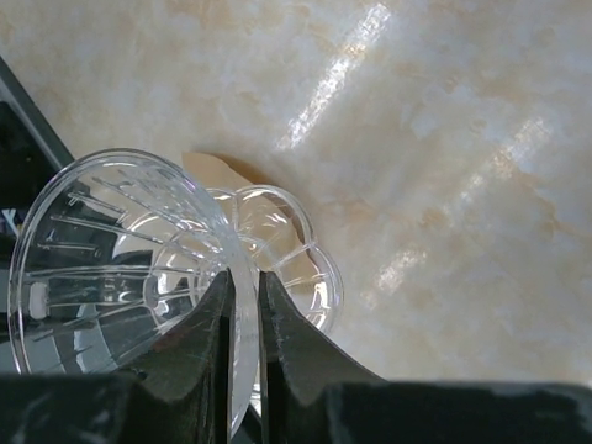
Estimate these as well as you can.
> Which has the lower depth value, the spot at <33, 138> or the spot at <196, 253>?
the spot at <196, 253>
> Which has the lower depth value, the spot at <587, 236> or the spot at <80, 368>?
the spot at <80, 368>
> Which has the lower depth value, the spot at <442, 146> or the spot at <179, 280>?
the spot at <179, 280>
> If I'm looking through this camera, how far away is the spot at <449, 131>?
27.9 centimetres
> Distance from the spot at <449, 131> to the spot at <196, 253>?
15.8 centimetres
